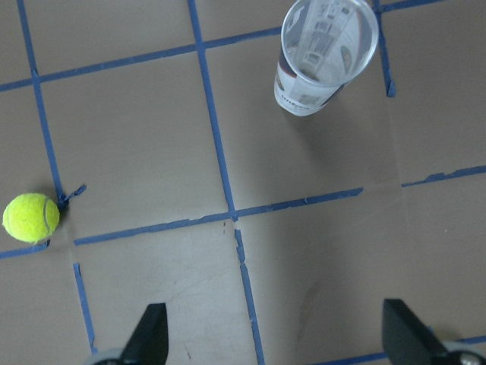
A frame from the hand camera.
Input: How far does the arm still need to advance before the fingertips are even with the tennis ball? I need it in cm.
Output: 29.4 cm
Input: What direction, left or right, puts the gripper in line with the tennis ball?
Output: left
